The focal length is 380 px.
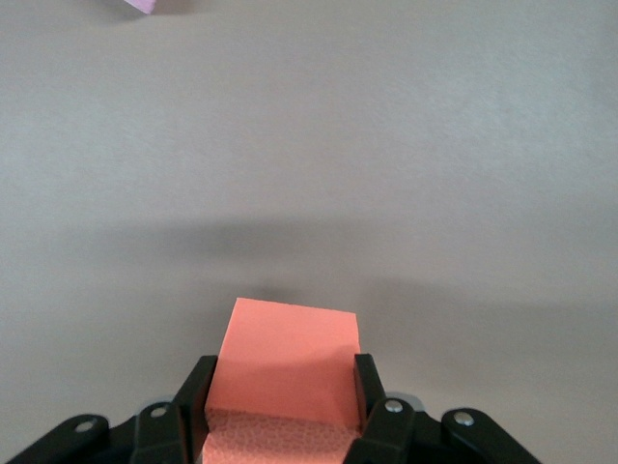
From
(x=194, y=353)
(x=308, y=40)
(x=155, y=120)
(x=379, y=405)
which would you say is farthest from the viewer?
(x=194, y=353)

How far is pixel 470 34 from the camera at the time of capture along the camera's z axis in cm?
24.8

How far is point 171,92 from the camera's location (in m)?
0.28

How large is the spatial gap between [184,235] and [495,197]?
0.770ft

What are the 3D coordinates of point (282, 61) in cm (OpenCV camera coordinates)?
(-2.1, -12.4, 26.9)

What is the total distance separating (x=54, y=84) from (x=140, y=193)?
0.11 metres

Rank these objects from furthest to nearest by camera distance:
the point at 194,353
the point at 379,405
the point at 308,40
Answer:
the point at 194,353 → the point at 308,40 → the point at 379,405

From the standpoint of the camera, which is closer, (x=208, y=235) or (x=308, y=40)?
(x=308, y=40)

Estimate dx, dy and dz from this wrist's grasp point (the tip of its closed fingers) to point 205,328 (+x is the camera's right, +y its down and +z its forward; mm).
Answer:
(-76, 18, 143)

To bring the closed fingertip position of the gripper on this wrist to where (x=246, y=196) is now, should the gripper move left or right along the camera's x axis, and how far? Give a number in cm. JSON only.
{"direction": "left", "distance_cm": 3.9}

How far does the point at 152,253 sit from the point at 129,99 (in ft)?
0.40

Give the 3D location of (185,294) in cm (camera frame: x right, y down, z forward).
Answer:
(-10.3, 5.0, 30.5)

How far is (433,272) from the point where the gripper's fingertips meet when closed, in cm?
15.3

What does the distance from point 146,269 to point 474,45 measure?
29.7cm

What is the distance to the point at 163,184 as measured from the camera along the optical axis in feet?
0.97

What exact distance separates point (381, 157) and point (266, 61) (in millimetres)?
109

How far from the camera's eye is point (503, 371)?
0.910 ft

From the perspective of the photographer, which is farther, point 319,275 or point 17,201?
point 17,201

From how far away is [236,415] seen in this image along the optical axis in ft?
0.40

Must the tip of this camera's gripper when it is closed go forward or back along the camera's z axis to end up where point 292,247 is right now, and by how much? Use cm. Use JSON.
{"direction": "forward", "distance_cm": 12.3}

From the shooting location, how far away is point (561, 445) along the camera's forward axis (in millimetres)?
279

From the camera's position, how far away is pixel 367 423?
106mm

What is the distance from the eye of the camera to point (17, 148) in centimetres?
30.9

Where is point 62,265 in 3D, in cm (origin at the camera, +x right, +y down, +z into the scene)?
(-21.4, 2.7, 31.9)

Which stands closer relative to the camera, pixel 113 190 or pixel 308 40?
pixel 308 40

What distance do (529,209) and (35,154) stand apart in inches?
15.27

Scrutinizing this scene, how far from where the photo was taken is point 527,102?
0.25 metres
